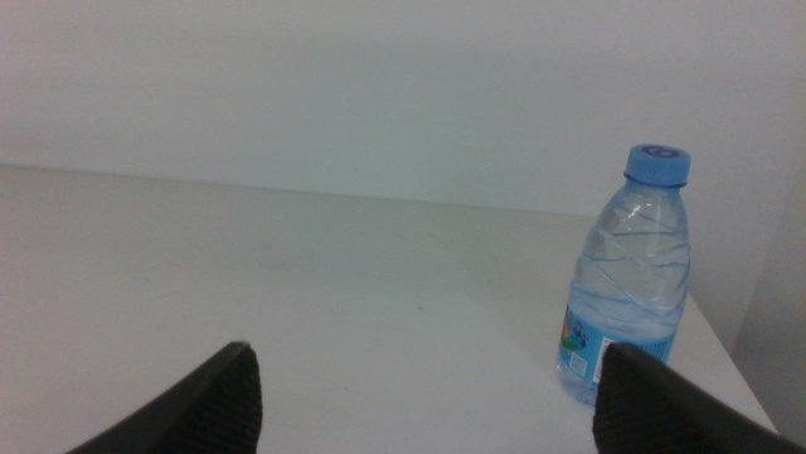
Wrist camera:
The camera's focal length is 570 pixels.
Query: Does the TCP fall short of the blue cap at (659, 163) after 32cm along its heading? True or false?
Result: false
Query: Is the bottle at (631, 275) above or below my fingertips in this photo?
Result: above
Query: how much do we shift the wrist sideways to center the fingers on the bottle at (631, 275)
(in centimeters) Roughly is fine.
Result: right: 12cm
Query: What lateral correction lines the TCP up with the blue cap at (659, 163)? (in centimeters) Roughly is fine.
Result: right: 12cm
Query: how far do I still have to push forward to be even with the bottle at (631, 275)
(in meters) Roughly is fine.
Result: 0.19m
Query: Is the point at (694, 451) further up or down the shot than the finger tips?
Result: down
